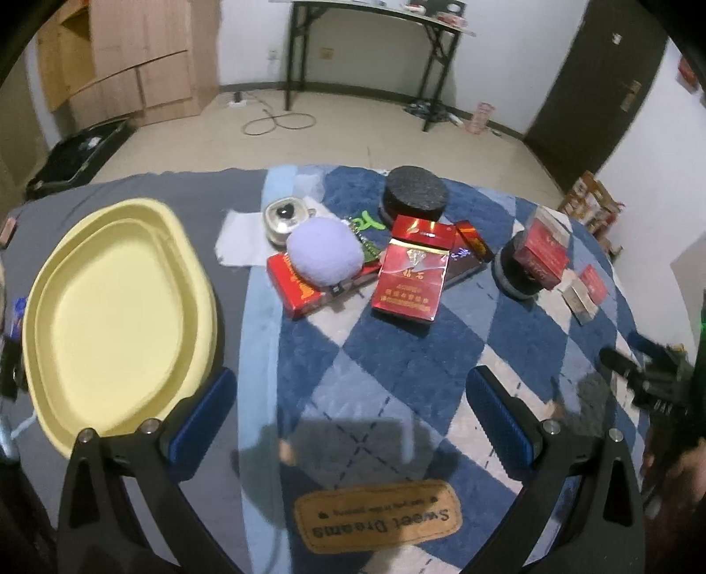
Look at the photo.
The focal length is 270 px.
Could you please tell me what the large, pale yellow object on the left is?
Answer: A plastic basin
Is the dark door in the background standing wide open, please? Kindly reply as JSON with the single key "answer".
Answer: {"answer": "no"}
What's the distance from my viewpoint to the spot @ (414, 196) in inches? Format: JSON
Answer: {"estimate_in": 10.0}
I'd like to know the distance between the lilac fluffy pom-pom @ (326, 258) and point (446, 183). Give it in inches. Format: JSON
Answer: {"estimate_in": 9.3}
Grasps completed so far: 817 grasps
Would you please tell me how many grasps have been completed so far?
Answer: 817 grasps
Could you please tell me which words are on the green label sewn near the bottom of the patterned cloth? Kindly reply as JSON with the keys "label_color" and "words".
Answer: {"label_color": "tan or orange-brown, not green", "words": "Sweet Dreams"}
